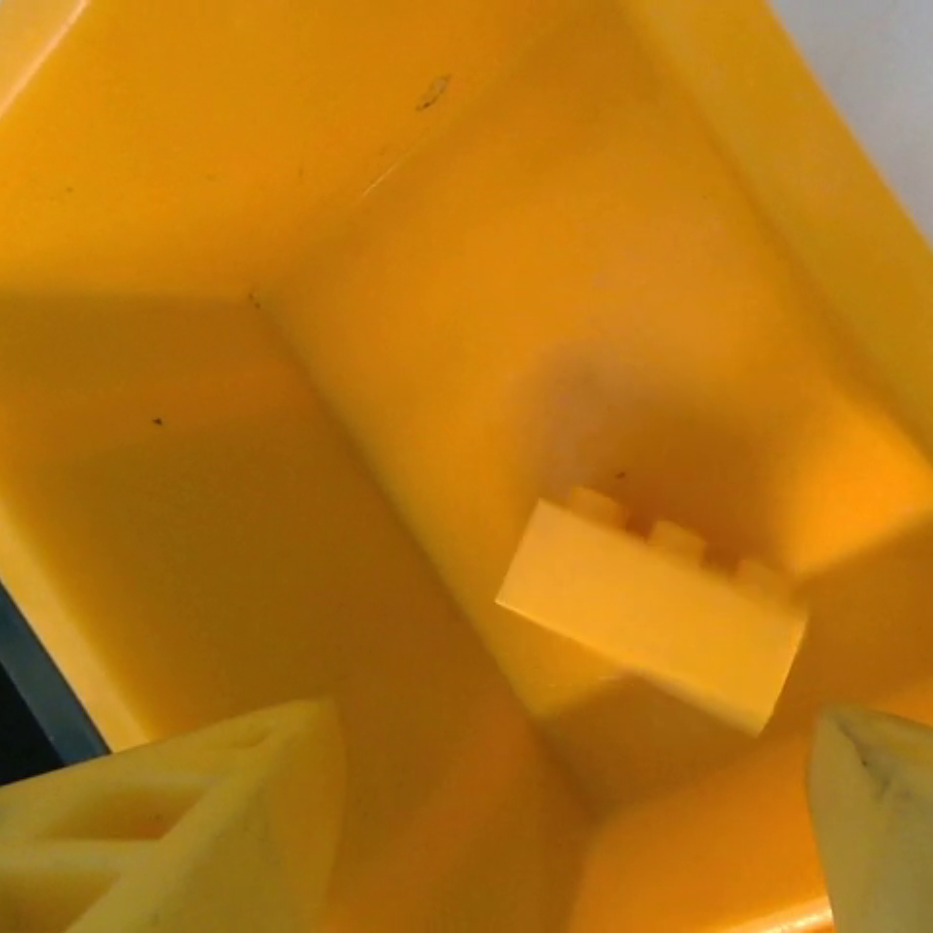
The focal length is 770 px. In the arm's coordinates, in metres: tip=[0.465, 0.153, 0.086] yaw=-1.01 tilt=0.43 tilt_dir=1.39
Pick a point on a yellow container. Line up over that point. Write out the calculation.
Yellow container: pixel (327, 282)
Going straight down, the gripper lands at: (644, 634)
Offset right in the image ≈ -0.077 m
Offset up in the image ≈ 0.059 m
Image right, in the arm's axes = (cos(yaw), sin(yaw)) = (cos(-1.01), sin(-1.01)) = (0.532, -0.847)
Image up, in the arm's axes = (-sin(yaw), cos(yaw)) = (0.847, 0.532)
Move = offset right × image right + offset up × image up = -0.077 × (0.532, -0.847) + 0.059 × (0.847, 0.532) = (0.009, 0.097) m
Goal = tip + move = (0.465, 0.153) + (0.009, 0.097) = (0.474, 0.250) m
Distance to move = √(0.009² + 0.097²) = 0.097 m
Lined up to begin with (within 0.02 m)? 0.097 ≥ 0.02, so no
